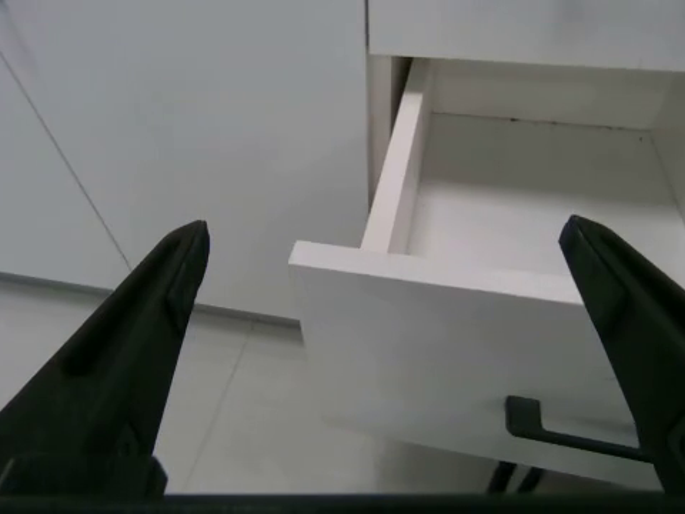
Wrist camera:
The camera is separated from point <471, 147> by 57 cm.
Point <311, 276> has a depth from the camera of 24 cm.
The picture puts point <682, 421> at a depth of 8 cm.
